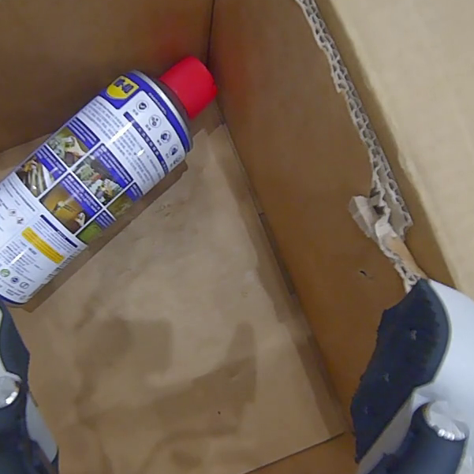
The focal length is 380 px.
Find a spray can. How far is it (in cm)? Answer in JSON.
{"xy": [117, 147], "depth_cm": 21.8}
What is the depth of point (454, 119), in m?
0.12
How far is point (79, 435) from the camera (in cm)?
27.9
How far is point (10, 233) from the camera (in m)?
0.21
